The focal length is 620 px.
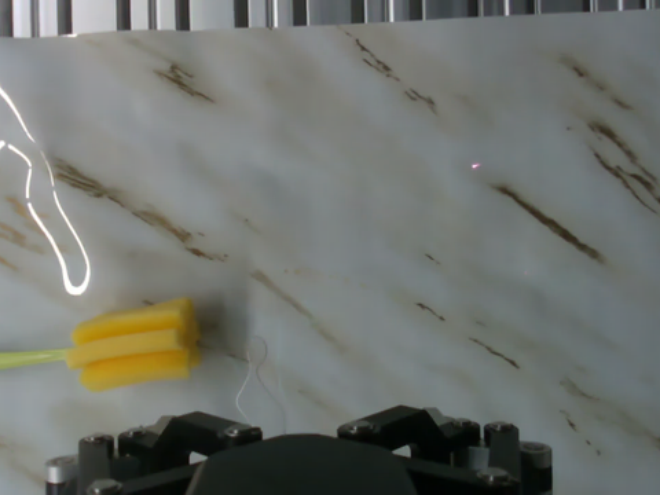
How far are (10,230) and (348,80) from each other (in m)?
0.249

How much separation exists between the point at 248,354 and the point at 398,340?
0.103m

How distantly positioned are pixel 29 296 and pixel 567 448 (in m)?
0.379

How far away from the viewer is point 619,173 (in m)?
0.432

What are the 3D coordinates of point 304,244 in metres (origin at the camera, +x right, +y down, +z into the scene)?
(-0.017, -0.002, 0.422)

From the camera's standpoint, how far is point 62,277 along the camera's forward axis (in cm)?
41.4

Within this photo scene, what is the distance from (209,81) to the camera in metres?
0.417

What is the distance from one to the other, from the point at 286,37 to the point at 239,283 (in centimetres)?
17.0

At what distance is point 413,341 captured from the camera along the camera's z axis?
42.7cm

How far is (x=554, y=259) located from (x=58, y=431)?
0.355 m

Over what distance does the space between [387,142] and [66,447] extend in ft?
0.979

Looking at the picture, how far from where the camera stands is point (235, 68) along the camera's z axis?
418 millimetres

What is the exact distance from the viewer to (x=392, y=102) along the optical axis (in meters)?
0.423

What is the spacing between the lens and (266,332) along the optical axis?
42.2 cm

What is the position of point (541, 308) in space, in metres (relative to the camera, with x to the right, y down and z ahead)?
(0.144, 0.042, 0.431)

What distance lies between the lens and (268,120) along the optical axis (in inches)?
16.52

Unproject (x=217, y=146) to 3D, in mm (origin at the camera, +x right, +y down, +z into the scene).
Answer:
(-76, -69, 418)

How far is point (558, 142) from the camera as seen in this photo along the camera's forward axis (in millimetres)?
430
